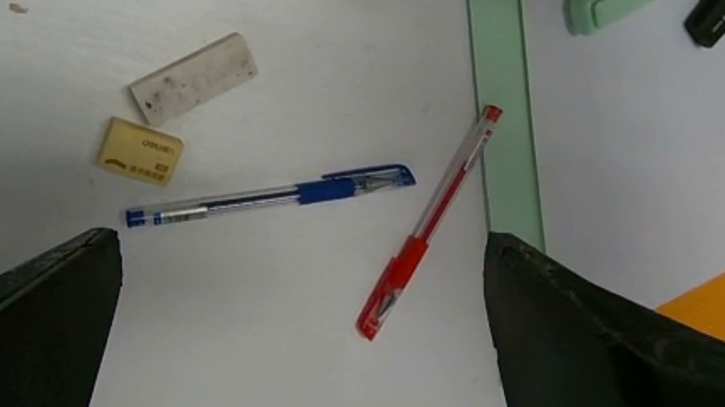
### In pixel coordinates where y counts downward from the top row, which of the red pen seen at 404,265 or the blue pen seen at 380,178 has the smaller y value?
The blue pen

### Should a stitched panorama frame go on the right or left edge to reveal more space on the red pen seen at 404,265's side of the gripper?
Right

### I want to add a text label beside the red pen seen at 404,265 on its side facing the gripper. Should it go to the left or right of the red pen seen at 404,265?
Left

